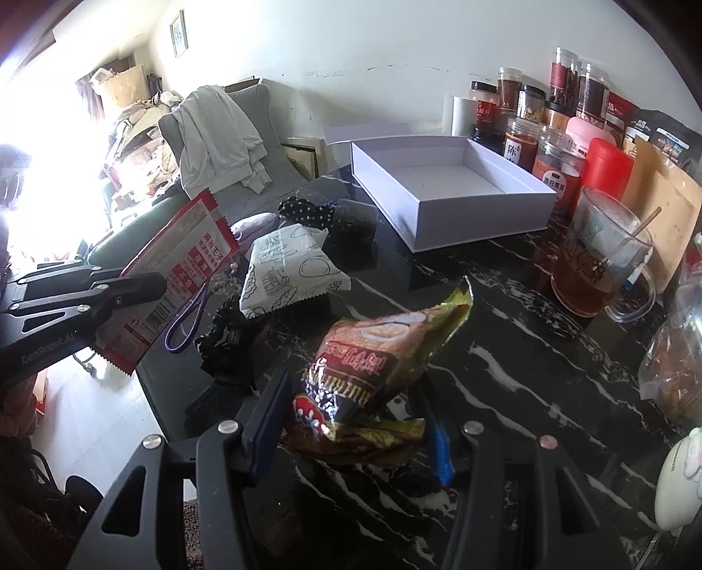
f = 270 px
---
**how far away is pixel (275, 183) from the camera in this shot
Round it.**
92 centimeters

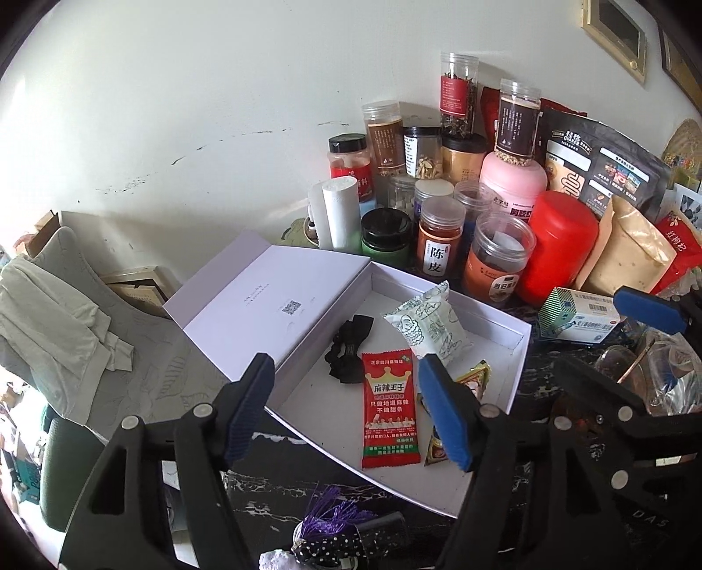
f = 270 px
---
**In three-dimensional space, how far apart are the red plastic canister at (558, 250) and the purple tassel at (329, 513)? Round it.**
39 centimeters

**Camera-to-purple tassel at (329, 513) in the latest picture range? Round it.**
19 centimeters

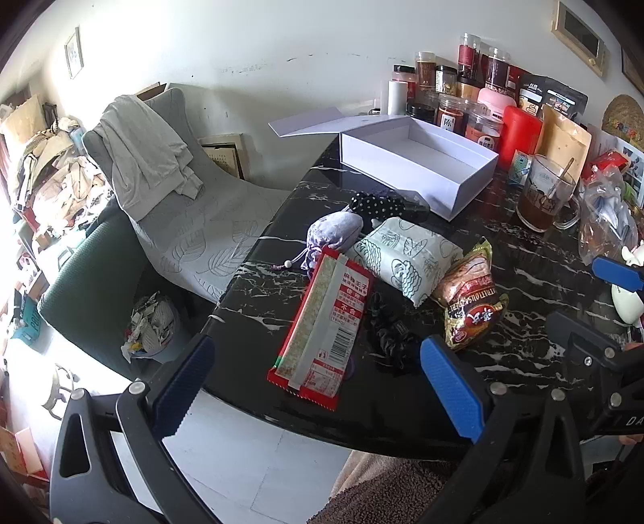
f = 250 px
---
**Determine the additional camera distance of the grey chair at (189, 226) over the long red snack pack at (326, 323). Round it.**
53 centimeters

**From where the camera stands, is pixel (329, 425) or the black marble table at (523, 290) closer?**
Pixel (329, 425)

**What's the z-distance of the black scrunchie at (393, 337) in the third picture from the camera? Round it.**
20 centimeters

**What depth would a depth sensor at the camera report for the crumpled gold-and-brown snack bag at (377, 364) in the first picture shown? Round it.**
9 centimeters

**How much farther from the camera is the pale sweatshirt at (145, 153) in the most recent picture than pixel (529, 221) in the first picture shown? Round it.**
33 centimeters

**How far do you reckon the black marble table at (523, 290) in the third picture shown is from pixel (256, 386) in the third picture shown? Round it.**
32 centimeters

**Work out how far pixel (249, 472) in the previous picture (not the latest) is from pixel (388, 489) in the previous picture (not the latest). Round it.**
16 centimeters

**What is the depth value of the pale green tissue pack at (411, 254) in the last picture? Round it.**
21 centimeters

